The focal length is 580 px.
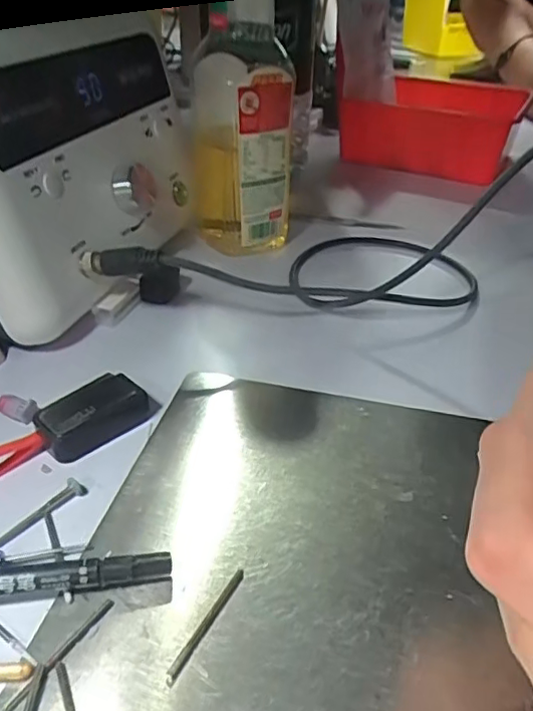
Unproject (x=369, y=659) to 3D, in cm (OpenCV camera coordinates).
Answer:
(3.4, 10.0, 19.0)

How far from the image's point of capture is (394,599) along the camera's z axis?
208mm

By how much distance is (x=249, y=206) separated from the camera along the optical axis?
409mm

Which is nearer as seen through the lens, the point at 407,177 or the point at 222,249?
the point at 222,249

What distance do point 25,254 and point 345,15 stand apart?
1.377 ft

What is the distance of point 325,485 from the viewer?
9.92 inches

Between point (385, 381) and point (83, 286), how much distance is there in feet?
0.584

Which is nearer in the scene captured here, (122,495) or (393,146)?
(122,495)

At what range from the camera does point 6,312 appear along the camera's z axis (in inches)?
11.89

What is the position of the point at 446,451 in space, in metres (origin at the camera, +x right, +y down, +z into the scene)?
(0.084, 0.045, 0.269)

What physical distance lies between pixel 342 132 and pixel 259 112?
0.297 meters

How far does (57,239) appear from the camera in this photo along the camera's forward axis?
311 millimetres

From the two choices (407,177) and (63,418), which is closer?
(63,418)

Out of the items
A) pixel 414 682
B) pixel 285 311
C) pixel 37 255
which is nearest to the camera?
pixel 414 682

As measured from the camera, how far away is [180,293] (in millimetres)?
381

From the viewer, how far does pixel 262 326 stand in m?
0.359

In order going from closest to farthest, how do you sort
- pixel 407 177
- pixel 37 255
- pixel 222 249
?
1. pixel 37 255
2. pixel 222 249
3. pixel 407 177

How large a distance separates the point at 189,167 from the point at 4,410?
0.224m

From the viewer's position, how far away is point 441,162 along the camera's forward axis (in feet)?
2.134

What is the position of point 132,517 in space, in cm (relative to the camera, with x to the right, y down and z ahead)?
(-5.5, 6.6, 23.6)

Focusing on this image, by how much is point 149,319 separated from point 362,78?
48.6 cm

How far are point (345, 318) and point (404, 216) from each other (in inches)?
9.74

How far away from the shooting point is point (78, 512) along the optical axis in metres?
0.238
